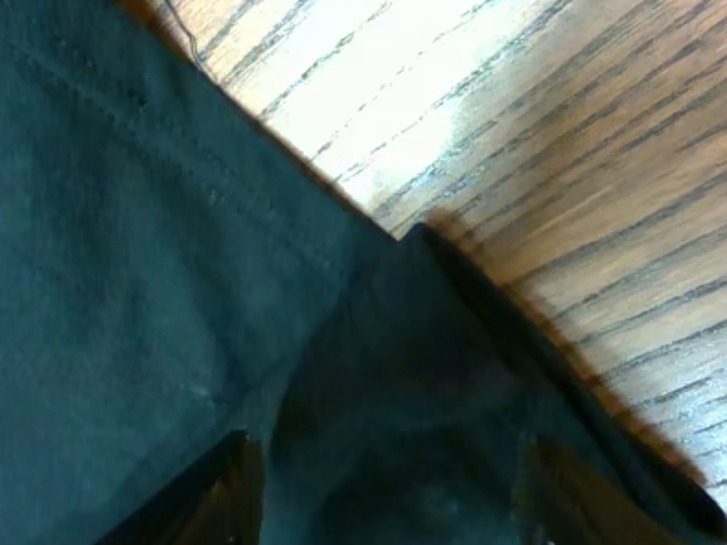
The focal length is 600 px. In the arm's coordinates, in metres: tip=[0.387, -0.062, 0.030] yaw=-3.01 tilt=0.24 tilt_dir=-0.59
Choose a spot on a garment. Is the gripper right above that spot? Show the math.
Garment: pixel (100, 293)
Where the gripper would land: (415, 368)
Gap right in the picture ≈ -0.073 m
Gap up in the picture ≈ 0.012 m
Picture right, in the arm's axes = (cos(yaw), sin(yaw)) = (cos(-3.01), sin(-3.01)) = (-0.991, -0.131)
Picture up, in the arm's axes = (-sin(yaw), cos(yaw)) = (0.131, -0.991)
Move = gap right * picture right + gap up * picture up = -0.073 * (-0.991, -0.131) + 0.012 * (0.131, -0.991) = (0.074, -0.002) m
New position = tip + move = (0.387, -0.062) + (0.074, -0.002) = (0.461, -0.064) m
Length of the move = sqrt(0.074^2 + (-0.002)^2) = 0.074 m
Lined up (within 0.02 m)? 0.074 >= 0.02, so no
